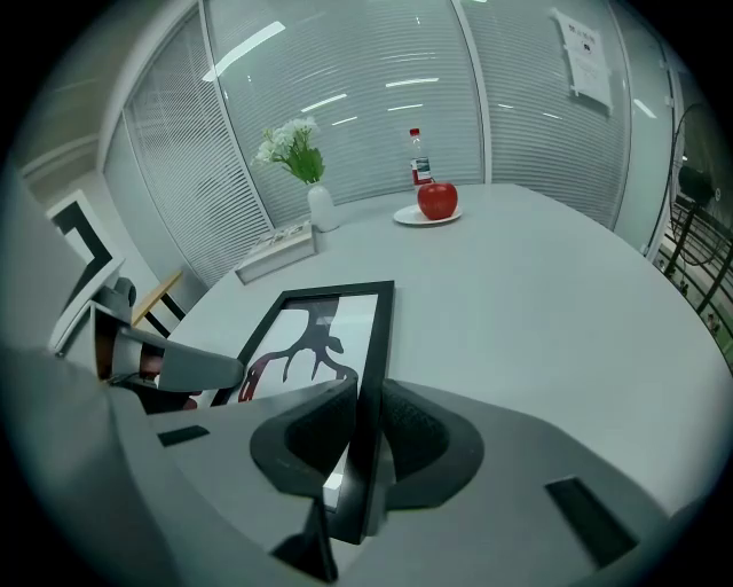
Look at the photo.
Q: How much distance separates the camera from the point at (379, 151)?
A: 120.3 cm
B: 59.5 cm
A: B
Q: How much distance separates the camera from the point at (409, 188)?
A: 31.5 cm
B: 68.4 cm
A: B
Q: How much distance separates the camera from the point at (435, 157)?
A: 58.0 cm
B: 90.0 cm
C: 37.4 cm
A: A
